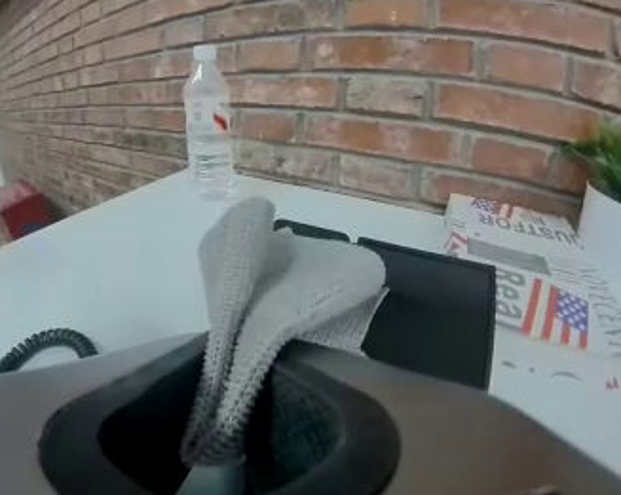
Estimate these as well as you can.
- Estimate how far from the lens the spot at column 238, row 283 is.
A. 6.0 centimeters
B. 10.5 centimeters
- B
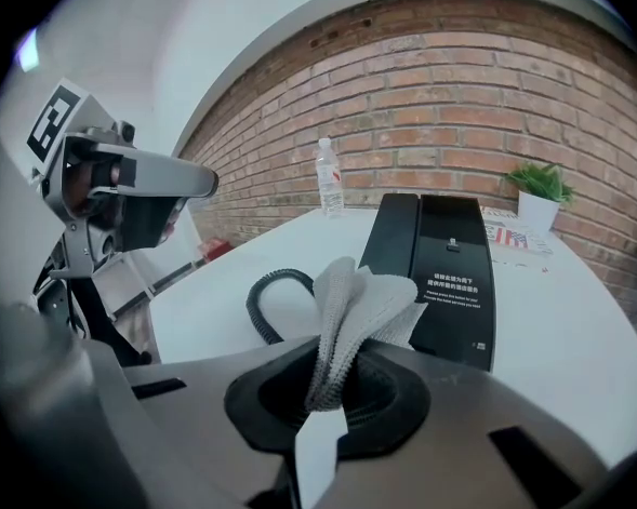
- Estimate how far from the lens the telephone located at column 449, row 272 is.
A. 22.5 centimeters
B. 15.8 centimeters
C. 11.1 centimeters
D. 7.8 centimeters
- C
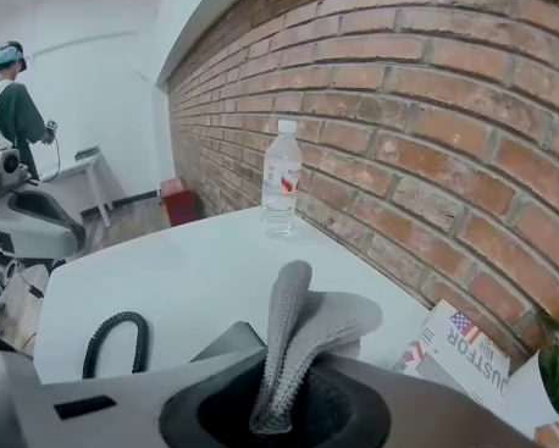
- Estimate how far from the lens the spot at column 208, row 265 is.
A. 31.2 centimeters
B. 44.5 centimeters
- A
